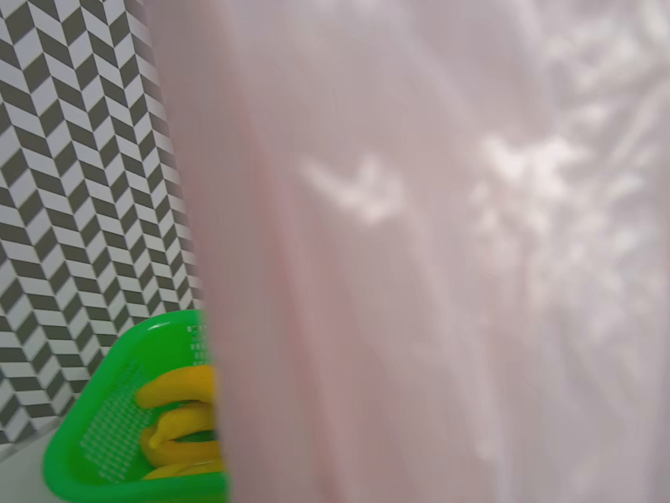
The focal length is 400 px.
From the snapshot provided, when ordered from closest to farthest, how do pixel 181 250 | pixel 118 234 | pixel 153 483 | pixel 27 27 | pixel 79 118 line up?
1. pixel 153 483
2. pixel 27 27
3. pixel 79 118
4. pixel 118 234
5. pixel 181 250

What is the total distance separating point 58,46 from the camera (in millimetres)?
489

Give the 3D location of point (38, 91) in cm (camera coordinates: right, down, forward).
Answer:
(-30.6, -15.0, 48.0)

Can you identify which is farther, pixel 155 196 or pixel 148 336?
pixel 155 196

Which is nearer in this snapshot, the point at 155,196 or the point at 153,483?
the point at 153,483

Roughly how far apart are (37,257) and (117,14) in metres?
0.278

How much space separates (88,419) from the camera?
392mm

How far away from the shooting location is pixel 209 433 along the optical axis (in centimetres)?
45.3

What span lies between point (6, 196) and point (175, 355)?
0.234 m

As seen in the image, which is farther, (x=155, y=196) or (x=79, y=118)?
(x=155, y=196)

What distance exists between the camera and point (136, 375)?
0.479 metres

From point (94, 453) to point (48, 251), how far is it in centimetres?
23.9

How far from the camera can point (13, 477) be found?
1.449 ft

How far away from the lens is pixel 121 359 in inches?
18.36

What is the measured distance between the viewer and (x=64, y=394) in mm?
541

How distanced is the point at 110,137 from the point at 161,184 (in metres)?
0.083

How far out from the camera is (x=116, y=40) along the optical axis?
535 millimetres

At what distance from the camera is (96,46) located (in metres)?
0.518

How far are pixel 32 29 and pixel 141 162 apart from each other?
0.154m

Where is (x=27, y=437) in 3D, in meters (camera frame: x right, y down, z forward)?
(-0.374, 0.216, 0.499)

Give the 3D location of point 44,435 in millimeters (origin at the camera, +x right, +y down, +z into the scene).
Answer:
(-352, 213, 497)

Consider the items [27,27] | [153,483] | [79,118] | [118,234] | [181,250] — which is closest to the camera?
[153,483]

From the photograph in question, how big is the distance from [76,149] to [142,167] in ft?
0.259
